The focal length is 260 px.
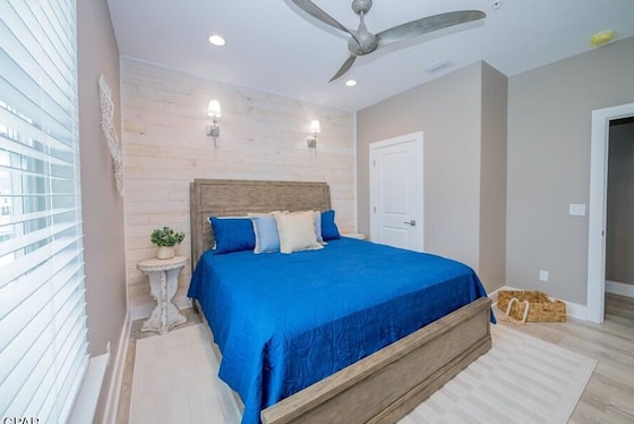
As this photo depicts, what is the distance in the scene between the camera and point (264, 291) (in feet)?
5.16

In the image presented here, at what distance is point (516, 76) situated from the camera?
3008mm

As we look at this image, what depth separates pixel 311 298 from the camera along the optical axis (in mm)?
1470

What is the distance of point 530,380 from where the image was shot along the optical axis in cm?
183

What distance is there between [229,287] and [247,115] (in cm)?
231

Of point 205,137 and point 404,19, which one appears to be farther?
point 205,137

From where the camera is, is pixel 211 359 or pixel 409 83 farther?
pixel 409 83

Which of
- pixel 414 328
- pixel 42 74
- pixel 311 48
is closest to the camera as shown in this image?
pixel 42 74

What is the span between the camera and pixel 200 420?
1573mm

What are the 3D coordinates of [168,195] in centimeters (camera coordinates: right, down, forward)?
(-162, -19, 286)

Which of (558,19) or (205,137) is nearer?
(558,19)

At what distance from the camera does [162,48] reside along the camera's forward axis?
8.03 feet

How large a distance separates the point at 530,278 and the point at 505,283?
27 cm

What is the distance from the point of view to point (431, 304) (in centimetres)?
179

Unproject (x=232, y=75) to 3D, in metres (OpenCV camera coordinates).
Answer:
(-0.97, -1.58, 2.95)

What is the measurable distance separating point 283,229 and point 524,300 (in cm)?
264

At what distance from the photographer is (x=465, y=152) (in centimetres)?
287

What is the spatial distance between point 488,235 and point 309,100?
2883 millimetres

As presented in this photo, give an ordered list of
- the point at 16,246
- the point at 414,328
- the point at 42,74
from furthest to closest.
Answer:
the point at 414,328 > the point at 42,74 > the point at 16,246

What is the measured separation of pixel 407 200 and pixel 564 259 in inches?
68.8

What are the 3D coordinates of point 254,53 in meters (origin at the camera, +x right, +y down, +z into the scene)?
(-0.62, -1.57, 2.53)

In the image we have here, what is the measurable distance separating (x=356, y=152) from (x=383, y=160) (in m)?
0.62

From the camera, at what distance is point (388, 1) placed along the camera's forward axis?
1.87 meters
